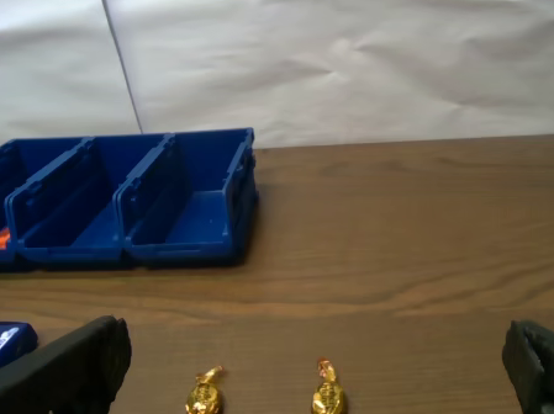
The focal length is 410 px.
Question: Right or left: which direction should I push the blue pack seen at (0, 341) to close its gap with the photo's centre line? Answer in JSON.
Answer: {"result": "right"}

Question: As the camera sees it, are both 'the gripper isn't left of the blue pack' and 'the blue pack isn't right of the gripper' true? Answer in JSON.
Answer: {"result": "yes"}

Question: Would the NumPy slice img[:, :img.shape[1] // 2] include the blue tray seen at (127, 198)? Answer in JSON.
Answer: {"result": "yes"}

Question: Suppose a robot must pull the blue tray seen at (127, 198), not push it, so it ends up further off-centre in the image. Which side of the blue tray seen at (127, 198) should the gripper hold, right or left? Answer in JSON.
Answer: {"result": "left"}

